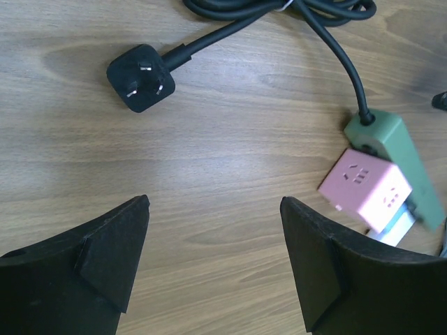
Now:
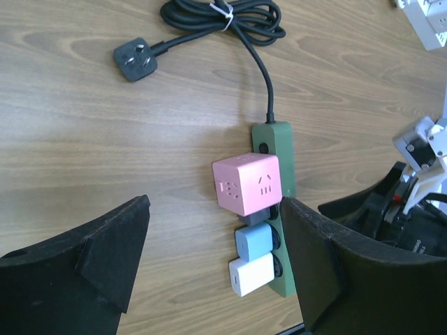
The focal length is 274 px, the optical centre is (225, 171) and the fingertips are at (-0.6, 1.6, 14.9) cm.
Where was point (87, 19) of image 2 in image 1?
[66, 13]
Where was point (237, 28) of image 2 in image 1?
[302, 5]
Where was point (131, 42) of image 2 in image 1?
[134, 53]
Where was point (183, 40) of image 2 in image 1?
[215, 39]
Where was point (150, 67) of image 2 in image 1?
[164, 90]
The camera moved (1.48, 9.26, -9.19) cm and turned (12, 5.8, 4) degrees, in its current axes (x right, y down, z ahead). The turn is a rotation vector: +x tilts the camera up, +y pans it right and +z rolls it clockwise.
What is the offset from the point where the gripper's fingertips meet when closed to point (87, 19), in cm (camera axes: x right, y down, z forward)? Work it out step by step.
In image 1: (66, 13)
Lens distortion: small
With the camera's turn undone = (66, 13) rotated by (-12, -5.8, -4) degrees = (35, 86)
Shift in y = 86 - 19 = 67 px
Pixels from centre = 86 - 171 = -85 px
Depth = (focal length * move down - pixels from centre * move ahead) / shift = (274 * 9.26 - (-85) * (-9.19)) / 67 = (2537.24 - 781.15) / 67 = 1756.09 / 67 = 26.2 cm
Right of the camera ≈ -13.3 cm
Down from the camera ≈ -14.7 cm
Offset = (right, down, depth) - fingertips = (-13.3, -14.7, 26.2) - (-0.6, 1.6, 14.9) = (-12.7, -16.3, 11.3) cm
Between the fingers? no
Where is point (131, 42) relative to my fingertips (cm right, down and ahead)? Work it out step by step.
In image 1: (134, 53)
Lens distortion: small
With the camera's turn undone = (134, 53) rotated by (-12, -5.8, -4) degrees = (103, 120)
Shift in y = 120 - 42 = 78 px
Pixels from centre = 120 - 171 = -51 px
Depth = (focal length * move down - pixels from centre * move ahead) / shift = (274 * 9.26 - (-51) * (-9.19)) / 78 = (2537.24 - 468.69) / 78 = 2068.55 / 78 = 26.5 cm
Right of the camera ≈ -9.2 cm
Down from the camera ≈ -12.6 cm
Offset = (right, down, depth) - fingertips = (-9.2, -12.6, 26.5) - (-0.6, 1.6, 14.9) = (-8.6, -14.2, 11.6) cm
Between the fingers? no
